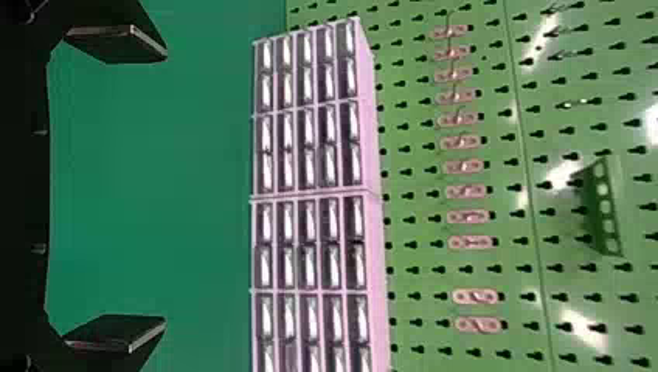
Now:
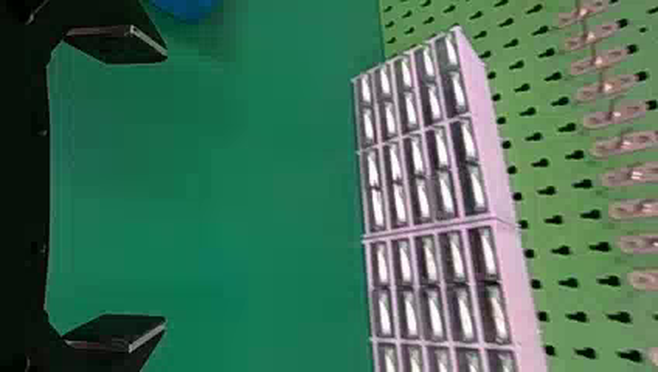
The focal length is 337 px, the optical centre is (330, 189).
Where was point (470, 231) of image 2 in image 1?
[346, 199]
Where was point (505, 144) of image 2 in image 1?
[380, 129]
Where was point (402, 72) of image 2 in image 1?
[304, 46]
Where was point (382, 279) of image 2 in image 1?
[265, 237]
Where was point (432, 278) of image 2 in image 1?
[310, 237]
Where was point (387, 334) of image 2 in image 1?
[265, 285]
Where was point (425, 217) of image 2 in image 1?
[310, 184]
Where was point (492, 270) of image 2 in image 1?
[359, 232]
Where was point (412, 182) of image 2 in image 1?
[301, 151]
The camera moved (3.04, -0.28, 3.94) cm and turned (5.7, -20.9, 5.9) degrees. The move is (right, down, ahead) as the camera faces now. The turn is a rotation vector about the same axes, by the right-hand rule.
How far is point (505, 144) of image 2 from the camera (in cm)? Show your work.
Same point in image 1: (380, 129)
Lens distortion: small
Without the rotation = (380, 129) rotated by (-5.7, 20.9, -5.9) degrees = (512, 146)
Disparity in x = 512 − 505 = 7 px, too small to triangulate
Estimated depth ≈ 62.1 cm
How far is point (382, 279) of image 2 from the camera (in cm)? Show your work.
Same point in image 1: (265, 237)
Lens distortion: small
Without the rotation = (265, 237) rotated by (-5.7, 20.9, -5.9) degrees = (396, 272)
Disparity in x = 396 − 382 = 14 px
Pixels from centre = 396 − 330 = 66 px
Depth = (focal length × move right − pixels from centre × move ahead) / disparity = (337 × 3.04 − 66 × 3.94) / 14 = (1024.48 − 260.04) / 14 = 764.44 / 14 = 54.6 cm
